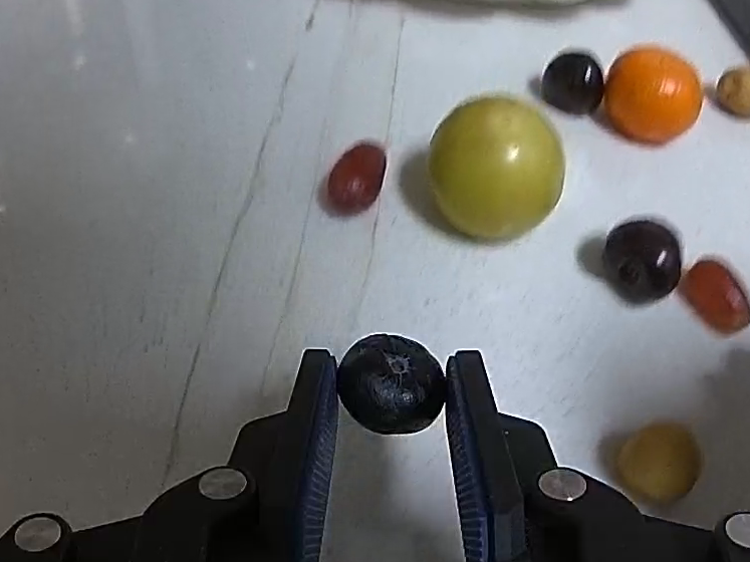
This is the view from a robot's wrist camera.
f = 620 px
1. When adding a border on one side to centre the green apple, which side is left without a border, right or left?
Left.
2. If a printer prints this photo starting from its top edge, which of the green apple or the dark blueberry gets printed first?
The green apple.
